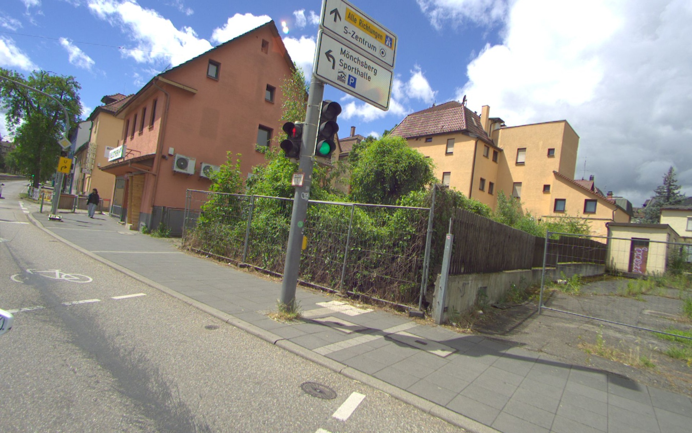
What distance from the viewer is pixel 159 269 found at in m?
7.98

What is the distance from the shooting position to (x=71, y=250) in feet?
30.4

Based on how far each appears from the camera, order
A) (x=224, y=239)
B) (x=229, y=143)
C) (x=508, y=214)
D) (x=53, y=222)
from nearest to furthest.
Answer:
(x=224, y=239) → (x=53, y=222) → (x=229, y=143) → (x=508, y=214)

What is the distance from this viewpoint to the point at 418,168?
470 inches

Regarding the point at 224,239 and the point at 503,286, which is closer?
the point at 503,286

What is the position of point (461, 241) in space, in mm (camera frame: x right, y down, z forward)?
(2129, 283, 6626)

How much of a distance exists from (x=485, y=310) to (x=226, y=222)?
7908mm

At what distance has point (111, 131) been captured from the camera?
32081 mm

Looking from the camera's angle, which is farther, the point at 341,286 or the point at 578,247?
the point at 578,247

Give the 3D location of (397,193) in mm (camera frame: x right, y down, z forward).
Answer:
(1698, -1065, 12043)

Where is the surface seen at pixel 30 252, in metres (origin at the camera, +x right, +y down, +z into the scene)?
(-7.33, 0.58, 8.23)

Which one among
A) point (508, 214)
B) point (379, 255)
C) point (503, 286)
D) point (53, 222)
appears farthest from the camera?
point (508, 214)

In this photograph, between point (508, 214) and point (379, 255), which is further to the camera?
point (508, 214)

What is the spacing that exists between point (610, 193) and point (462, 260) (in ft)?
178

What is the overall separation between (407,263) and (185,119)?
45.6 ft

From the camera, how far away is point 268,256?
9209 millimetres

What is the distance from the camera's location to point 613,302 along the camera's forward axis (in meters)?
12.0

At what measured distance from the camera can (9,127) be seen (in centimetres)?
3738

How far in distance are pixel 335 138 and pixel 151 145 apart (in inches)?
576

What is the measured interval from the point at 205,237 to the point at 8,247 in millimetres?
4494

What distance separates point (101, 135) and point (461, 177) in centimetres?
3255

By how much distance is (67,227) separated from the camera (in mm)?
13869

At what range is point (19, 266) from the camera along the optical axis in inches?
262
